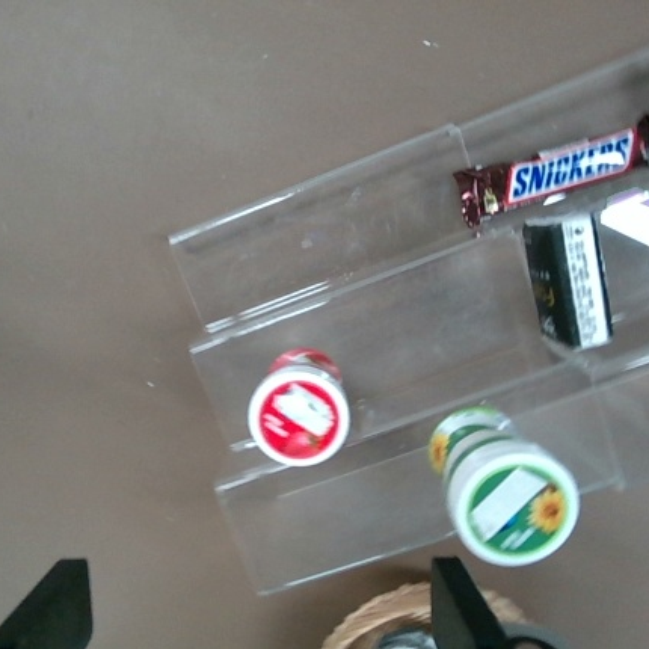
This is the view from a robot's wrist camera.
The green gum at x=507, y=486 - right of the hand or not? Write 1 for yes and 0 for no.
1
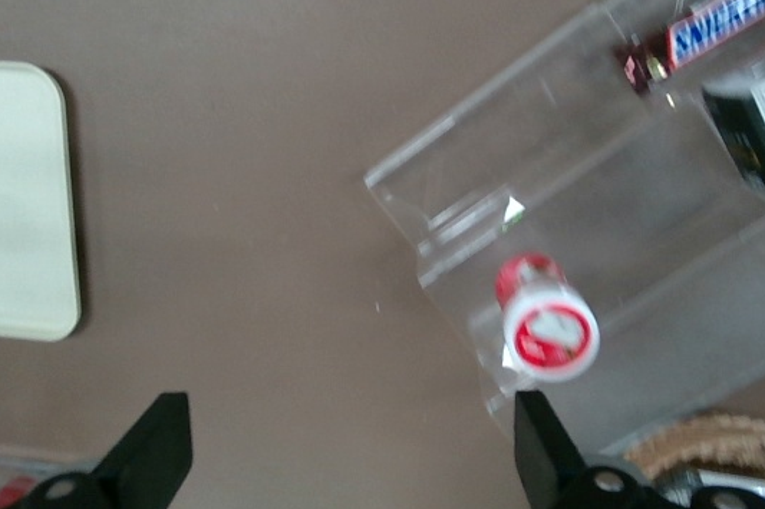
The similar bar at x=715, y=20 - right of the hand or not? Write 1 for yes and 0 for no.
1
